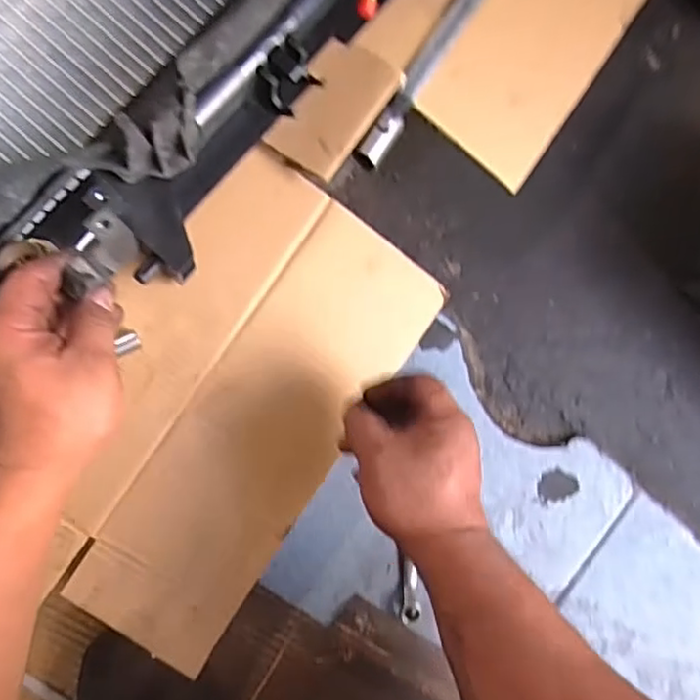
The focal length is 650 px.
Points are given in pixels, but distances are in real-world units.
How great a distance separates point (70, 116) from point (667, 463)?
59.5 cm

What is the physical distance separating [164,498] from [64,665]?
0.178 m

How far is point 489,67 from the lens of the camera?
0.543 m

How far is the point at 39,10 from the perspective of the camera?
0.428 m

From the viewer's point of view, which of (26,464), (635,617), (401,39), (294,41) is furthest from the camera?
(635,617)

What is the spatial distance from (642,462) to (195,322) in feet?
1.460

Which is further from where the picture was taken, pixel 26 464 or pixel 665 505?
pixel 665 505

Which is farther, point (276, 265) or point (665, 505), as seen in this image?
point (665, 505)

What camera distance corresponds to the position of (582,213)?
0.641 meters

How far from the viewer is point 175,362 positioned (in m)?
0.463

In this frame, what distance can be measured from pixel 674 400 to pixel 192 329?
1.525 feet

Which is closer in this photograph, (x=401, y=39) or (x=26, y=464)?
(x=26, y=464)

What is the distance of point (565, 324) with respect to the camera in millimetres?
636

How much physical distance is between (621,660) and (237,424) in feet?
1.403

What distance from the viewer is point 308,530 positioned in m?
0.557

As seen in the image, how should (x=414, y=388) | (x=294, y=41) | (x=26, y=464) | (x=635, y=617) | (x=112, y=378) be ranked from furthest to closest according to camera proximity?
(x=635, y=617) → (x=294, y=41) → (x=414, y=388) → (x=112, y=378) → (x=26, y=464)

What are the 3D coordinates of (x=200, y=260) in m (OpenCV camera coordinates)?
(-0.108, -0.064, 0.466)

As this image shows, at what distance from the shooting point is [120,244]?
38.9 centimetres

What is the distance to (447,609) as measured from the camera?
36.7 cm

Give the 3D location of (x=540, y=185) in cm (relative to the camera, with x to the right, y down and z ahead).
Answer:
(17.4, -15.2, 63.2)

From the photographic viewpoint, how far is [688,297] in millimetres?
657

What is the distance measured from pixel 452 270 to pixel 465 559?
32.4 centimetres

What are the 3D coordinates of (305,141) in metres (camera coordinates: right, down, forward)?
(-0.034, -0.151, 0.479)
